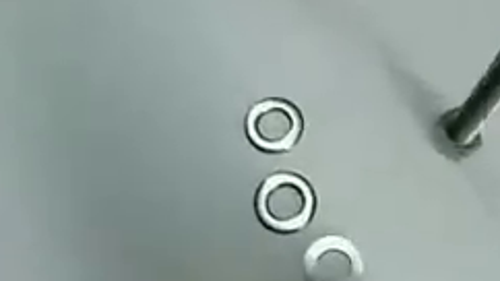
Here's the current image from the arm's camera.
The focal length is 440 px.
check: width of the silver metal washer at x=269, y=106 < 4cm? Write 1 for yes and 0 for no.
1

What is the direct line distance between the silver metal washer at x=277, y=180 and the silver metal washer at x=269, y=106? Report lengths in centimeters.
2.6cm

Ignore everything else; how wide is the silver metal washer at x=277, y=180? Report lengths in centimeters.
1.9cm

